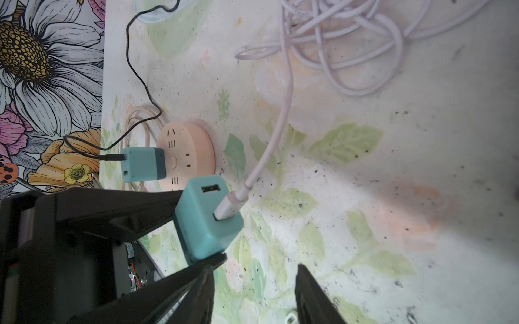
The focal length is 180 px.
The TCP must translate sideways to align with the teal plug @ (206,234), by 2.7 cm left.
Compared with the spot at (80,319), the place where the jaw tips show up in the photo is higher.
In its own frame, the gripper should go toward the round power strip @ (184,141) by 8.8 cm left and 1.7 cm up.
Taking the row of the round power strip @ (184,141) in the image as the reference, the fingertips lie below it.
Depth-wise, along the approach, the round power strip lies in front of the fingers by 15.1 cm.
